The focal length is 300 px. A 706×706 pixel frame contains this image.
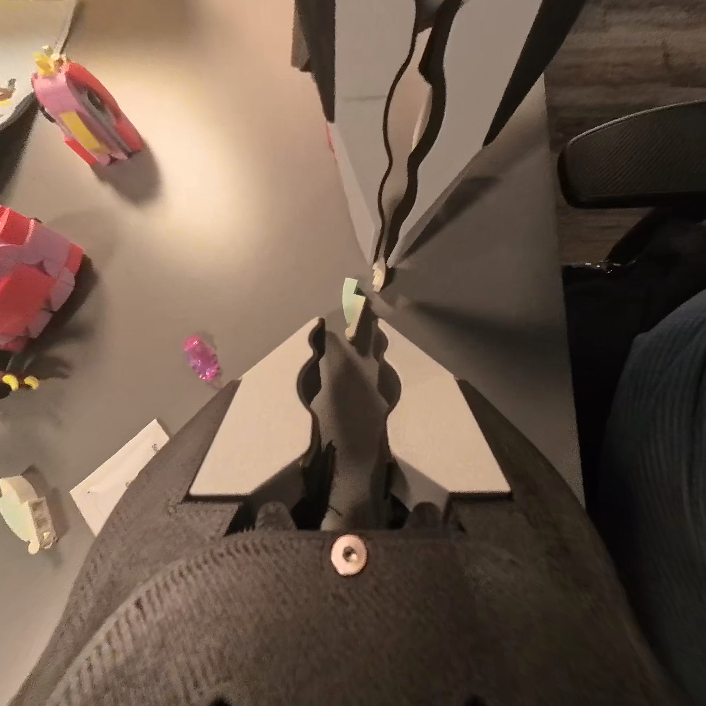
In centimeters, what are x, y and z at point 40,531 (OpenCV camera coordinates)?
(-14.2, 8.2, 13.5)

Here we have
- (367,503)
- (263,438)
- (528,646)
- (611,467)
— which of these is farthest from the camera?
(611,467)

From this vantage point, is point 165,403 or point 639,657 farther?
point 165,403

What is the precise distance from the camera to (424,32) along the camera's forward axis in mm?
198

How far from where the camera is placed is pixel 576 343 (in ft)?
0.780

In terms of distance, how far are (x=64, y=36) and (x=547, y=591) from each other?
1.292 feet

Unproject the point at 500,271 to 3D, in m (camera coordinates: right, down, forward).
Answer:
(0.079, -0.043, 0.159)

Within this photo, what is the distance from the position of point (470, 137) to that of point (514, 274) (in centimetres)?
7.3

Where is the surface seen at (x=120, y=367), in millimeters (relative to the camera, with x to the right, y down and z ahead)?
(-123, 7, 156)

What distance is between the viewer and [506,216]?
0.544 ft

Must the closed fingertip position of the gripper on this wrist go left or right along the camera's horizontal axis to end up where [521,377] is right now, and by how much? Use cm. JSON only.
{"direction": "right", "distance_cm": 8.3}

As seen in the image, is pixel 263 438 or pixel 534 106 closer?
pixel 263 438

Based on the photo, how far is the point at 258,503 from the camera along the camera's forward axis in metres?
0.063

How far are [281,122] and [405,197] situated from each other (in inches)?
4.47

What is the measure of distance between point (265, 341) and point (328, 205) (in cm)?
8.8

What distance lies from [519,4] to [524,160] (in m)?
0.097

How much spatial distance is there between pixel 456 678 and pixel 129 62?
1.120ft

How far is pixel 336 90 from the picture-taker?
102 millimetres

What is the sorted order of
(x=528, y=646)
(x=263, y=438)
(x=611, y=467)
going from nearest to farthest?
(x=528, y=646)
(x=263, y=438)
(x=611, y=467)

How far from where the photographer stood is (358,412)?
0.146 m

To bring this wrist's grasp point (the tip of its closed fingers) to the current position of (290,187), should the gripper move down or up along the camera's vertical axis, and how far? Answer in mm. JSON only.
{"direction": "up", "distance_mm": 84}

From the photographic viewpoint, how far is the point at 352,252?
16.6cm

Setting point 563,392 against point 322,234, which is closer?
point 563,392

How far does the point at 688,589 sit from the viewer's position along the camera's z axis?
156 millimetres

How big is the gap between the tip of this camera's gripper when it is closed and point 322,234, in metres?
0.058

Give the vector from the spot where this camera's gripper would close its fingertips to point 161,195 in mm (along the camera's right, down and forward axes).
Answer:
(-116, -80, 28)

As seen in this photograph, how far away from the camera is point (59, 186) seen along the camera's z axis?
0.185m
